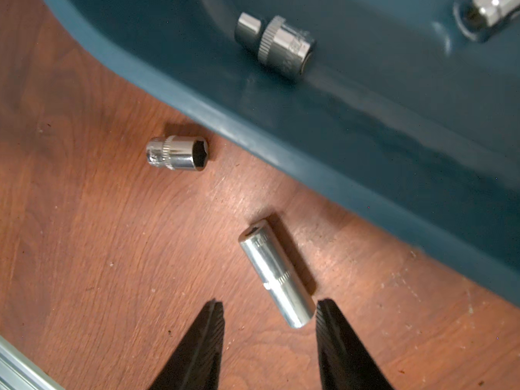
How far forward, along the gripper's axis, is the long socket from the tips of the jaws? No need to be exact. Answer in a sentence.

Along where the gripper points, the separation between its tips and the long socket is 1 inch.

